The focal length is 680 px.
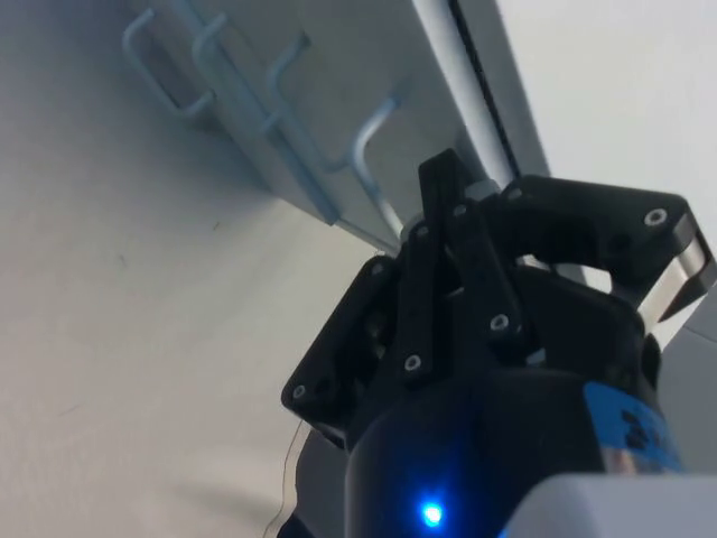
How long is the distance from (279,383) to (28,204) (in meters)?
0.303

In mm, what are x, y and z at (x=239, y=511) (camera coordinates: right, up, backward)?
(-128, -243, -722)

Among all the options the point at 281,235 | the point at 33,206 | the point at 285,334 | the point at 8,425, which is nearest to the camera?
the point at 33,206

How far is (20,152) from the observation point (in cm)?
45.8

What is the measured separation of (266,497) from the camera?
0.738 m

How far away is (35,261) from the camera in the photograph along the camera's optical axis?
492 millimetres

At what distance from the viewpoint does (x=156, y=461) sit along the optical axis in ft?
2.063

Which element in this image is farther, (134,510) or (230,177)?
(134,510)

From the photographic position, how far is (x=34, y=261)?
1.611ft

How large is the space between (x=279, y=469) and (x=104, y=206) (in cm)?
35.9

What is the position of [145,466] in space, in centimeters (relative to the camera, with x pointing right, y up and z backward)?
(-19.6, -16.9, -62.3)

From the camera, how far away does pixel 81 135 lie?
477 mm

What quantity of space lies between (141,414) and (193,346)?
7.2cm

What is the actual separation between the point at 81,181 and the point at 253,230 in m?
0.152

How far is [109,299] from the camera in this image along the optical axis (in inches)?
21.20

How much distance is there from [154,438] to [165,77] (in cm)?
31.9

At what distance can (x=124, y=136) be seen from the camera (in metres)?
0.496

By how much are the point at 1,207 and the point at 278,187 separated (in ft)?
0.652

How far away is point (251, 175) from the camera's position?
0.574 meters

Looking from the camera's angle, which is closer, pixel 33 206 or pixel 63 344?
pixel 33 206

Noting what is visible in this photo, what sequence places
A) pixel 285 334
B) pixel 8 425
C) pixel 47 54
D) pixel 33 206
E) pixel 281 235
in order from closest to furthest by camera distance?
pixel 47 54 < pixel 33 206 < pixel 8 425 < pixel 281 235 < pixel 285 334

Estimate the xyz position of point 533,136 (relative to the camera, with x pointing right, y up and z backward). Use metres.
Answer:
(0.057, 0.048, -0.226)

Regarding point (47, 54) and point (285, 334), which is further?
point (285, 334)
